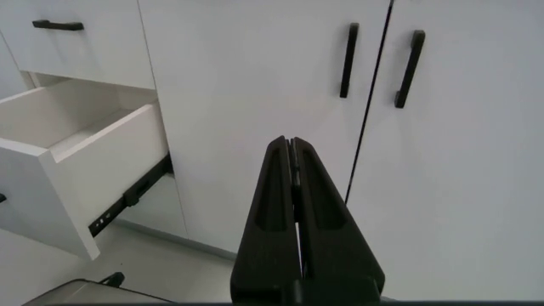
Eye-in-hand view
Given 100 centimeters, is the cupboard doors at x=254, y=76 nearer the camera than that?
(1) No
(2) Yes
2
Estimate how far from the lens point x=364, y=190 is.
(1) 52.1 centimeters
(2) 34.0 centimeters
1
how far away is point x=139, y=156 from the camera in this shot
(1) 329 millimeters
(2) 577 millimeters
2
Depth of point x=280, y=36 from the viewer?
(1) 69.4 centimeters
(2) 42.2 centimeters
2
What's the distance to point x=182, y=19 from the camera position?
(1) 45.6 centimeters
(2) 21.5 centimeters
1
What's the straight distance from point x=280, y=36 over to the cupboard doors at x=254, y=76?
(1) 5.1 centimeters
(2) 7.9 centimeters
2
